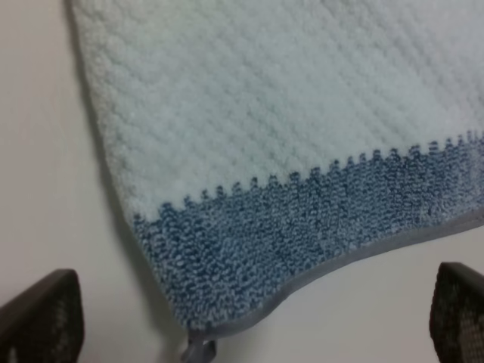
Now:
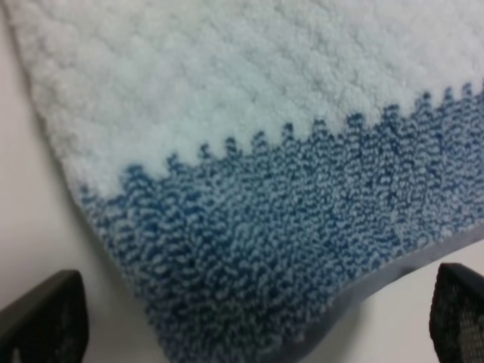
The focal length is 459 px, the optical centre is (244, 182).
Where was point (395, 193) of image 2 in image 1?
[319, 220]
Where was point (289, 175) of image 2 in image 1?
[254, 209]
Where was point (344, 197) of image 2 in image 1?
[288, 222]
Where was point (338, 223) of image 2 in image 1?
[284, 239]
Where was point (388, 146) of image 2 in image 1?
[314, 191]
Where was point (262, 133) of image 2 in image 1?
[238, 183]
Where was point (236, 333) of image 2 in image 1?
[223, 300]
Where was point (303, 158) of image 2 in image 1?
[263, 198]
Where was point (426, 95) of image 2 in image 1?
[336, 162]
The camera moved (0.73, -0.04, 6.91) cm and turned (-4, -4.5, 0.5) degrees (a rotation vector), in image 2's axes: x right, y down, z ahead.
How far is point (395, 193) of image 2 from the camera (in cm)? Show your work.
In image 1: (319, 220)
Lens distortion: small
Corrected for the turn = (319, 220) rotated by (4, 4.5, -0.5) degrees = (356, 187)
Disparity in x = 356 - 395 = -39 px
Pixels from centre = 356 - 244 = 112 px
Depth = (focal length × move right - pixels from centre × move ahead) / disparity = (459 × 0.73 - 112 × 6.91) / (-39) = (335.07 - 773.92) / (-39) = -438.85 / (-39) = 11.3 cm
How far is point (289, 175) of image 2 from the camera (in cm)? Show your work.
In image 1: (254, 209)
Lens distortion: small
Corrected for the turn = (254, 209) rotated by (4, 4.5, -0.5) degrees = (290, 177)
Disparity in y = 177 - 175 = 2 px, too small to triangulate
Estimated depth ≈ 10.8 cm
